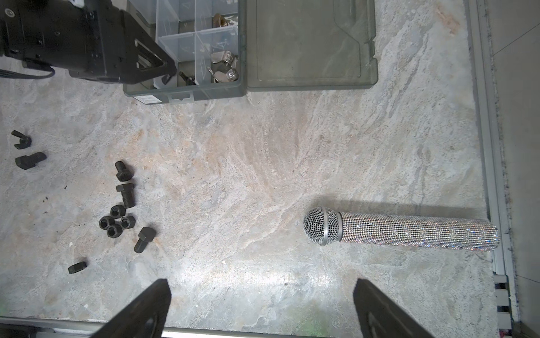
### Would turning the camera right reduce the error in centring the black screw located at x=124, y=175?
no

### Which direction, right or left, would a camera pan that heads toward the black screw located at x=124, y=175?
left

